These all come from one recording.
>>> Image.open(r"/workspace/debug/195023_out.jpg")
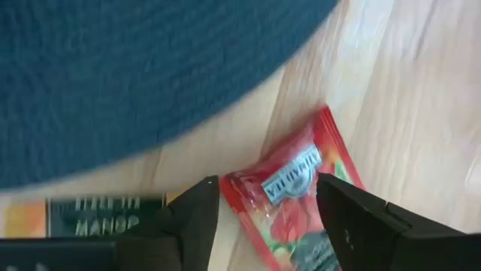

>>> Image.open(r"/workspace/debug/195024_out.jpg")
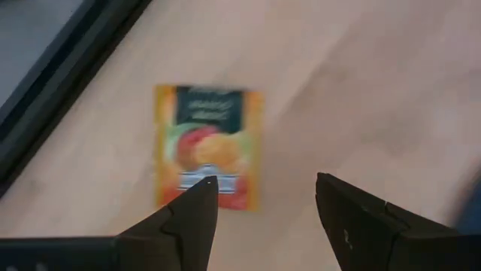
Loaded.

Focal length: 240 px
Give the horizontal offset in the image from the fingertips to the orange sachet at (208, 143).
3.0 centimeters left
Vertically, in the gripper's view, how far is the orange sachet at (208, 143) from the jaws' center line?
0.4 centimeters up
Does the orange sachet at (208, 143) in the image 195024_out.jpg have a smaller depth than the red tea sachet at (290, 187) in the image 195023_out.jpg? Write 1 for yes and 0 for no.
0
